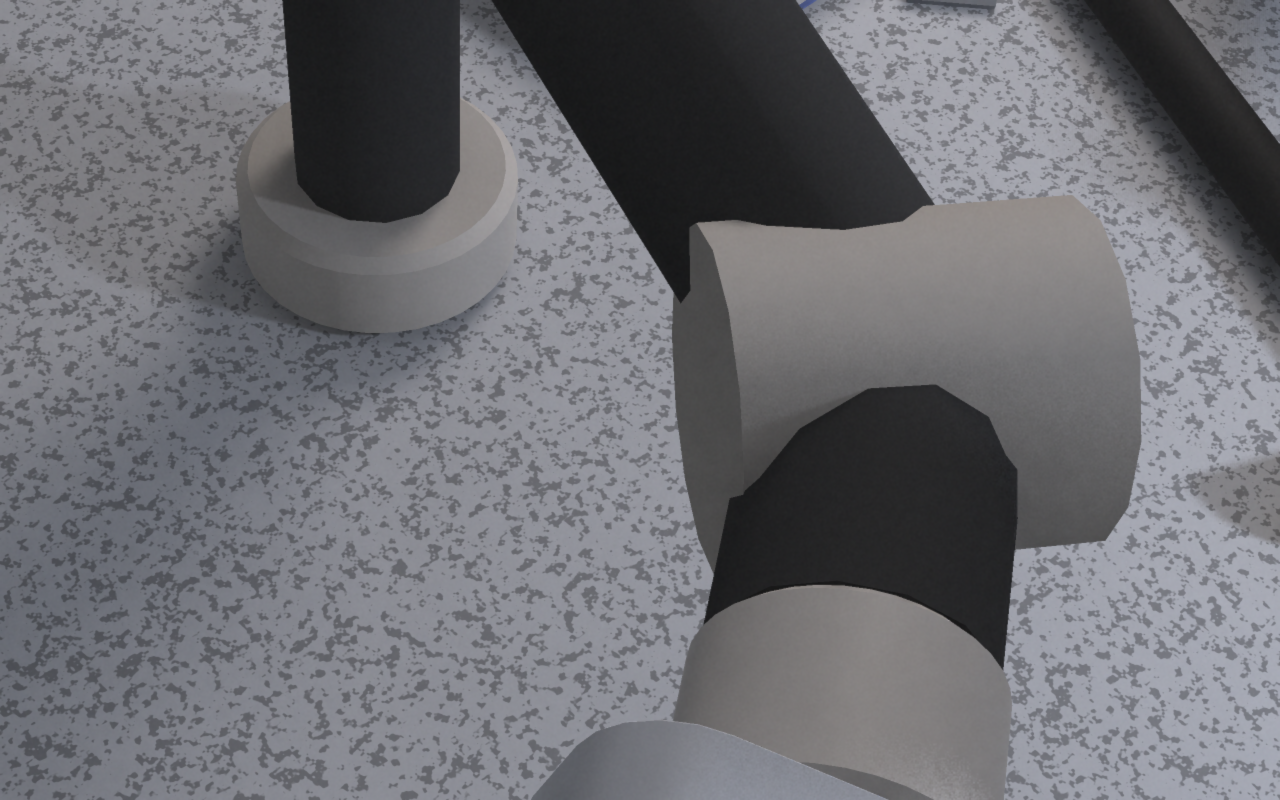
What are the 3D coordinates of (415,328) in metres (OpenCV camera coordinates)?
(-0.072, -0.023, 0.711)

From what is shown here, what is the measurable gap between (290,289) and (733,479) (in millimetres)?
329

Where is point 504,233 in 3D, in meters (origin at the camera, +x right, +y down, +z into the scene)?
(-0.044, -0.054, 0.714)

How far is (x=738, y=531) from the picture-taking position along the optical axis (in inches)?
15.41

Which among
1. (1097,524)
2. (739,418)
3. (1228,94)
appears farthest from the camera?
(1228,94)

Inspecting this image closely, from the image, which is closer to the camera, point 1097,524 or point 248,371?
point 1097,524

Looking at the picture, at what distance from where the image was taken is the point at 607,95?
0.439m

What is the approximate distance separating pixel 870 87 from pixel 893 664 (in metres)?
0.479

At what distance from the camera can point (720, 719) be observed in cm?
35.6

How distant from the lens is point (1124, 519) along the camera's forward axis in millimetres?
684

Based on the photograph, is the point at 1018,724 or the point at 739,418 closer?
the point at 739,418

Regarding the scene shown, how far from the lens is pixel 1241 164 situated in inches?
29.94

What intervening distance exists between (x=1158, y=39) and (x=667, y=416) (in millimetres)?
244

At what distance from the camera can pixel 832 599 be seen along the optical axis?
1.193 ft

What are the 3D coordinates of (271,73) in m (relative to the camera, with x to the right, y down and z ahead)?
(-0.132, -0.117, 0.791)

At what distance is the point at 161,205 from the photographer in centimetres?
74.6

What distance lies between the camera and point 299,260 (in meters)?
0.691

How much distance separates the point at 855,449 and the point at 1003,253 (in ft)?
0.171

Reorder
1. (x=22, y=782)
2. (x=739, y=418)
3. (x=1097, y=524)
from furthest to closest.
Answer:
(x=22, y=782), (x=1097, y=524), (x=739, y=418)

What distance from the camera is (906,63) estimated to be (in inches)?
32.13

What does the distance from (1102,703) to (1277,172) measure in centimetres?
21.7

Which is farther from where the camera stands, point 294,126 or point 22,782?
point 294,126

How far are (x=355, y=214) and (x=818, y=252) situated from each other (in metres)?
0.314
